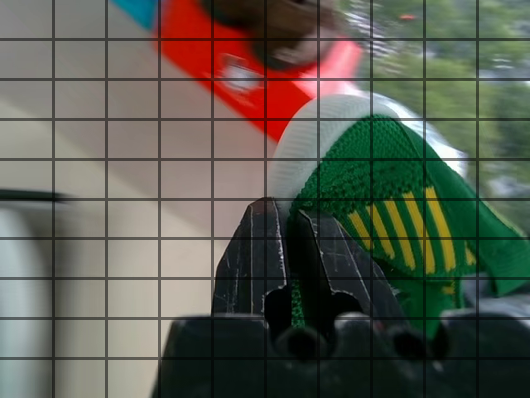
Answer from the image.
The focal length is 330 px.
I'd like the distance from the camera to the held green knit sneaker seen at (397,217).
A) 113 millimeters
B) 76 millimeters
A)
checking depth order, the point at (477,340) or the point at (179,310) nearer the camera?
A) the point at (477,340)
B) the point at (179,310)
A)
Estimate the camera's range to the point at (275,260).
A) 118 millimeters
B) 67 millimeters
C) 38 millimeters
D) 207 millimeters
B)
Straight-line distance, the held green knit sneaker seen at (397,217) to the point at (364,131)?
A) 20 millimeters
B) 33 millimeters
B)
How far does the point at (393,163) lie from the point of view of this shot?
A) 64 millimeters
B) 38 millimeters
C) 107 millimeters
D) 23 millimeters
C)
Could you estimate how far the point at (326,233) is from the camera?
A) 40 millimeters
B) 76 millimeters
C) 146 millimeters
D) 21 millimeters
B)
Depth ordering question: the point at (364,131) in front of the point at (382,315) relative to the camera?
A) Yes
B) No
B)
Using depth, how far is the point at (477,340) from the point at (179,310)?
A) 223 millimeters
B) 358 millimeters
A)
